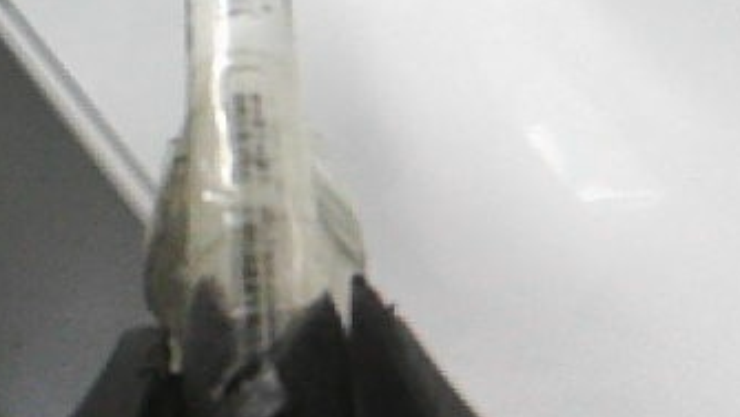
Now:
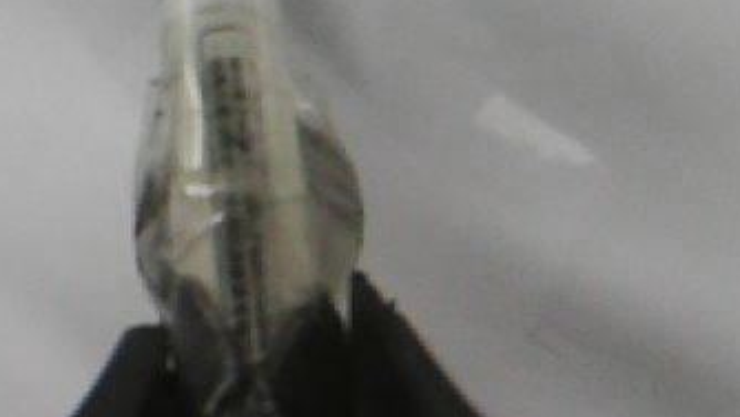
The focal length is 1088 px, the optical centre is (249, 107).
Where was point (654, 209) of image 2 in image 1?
out of view
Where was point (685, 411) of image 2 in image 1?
out of view
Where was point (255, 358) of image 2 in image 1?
on the gripper
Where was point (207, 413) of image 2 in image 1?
on the gripper
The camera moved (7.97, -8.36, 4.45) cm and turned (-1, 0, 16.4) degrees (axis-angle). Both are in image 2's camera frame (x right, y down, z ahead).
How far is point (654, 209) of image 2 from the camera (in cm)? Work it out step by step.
Same point in image 1: out of view, so can't triangulate
Estimated depth ≈ 16.6 cm
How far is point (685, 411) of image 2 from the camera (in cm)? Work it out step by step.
Same point in image 1: out of view, so can't triangulate
Estimated depth ≈ 18.3 cm
